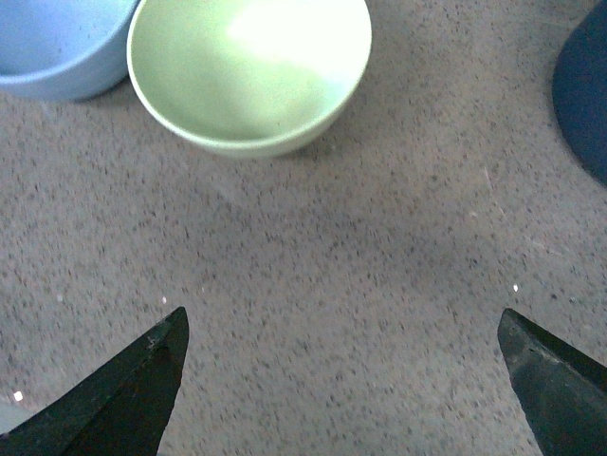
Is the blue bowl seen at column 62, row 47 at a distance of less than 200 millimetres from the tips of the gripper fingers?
no
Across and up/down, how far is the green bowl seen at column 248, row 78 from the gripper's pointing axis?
48 millimetres left, then 31 millimetres up
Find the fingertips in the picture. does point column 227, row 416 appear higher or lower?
lower
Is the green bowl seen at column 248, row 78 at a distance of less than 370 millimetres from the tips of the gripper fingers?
yes
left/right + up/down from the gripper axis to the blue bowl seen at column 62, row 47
188 millimetres left, then 50 millimetres up
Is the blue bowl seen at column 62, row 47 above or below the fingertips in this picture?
above
